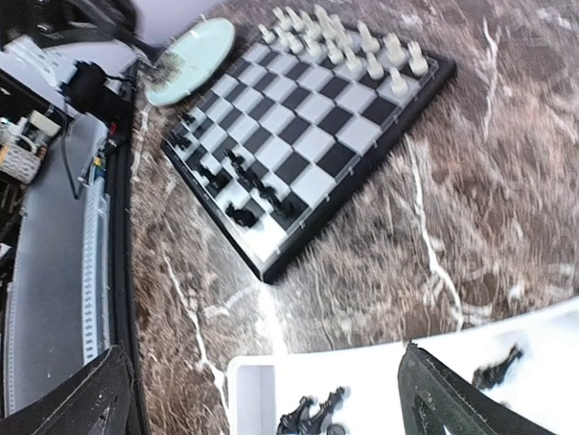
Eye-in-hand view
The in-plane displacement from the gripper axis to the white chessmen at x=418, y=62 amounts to 15.0 centimeters right and 9.3 centimeters up.
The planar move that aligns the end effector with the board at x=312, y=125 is 4.8 centimeters right and 2.1 centimeters up.
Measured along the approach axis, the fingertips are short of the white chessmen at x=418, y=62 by 24.7 centimeters.
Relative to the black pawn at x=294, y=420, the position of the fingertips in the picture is higher.
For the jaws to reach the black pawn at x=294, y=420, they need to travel 2.4 centimeters right, 15.7 centimeters down and 6.3 centimeters forward.
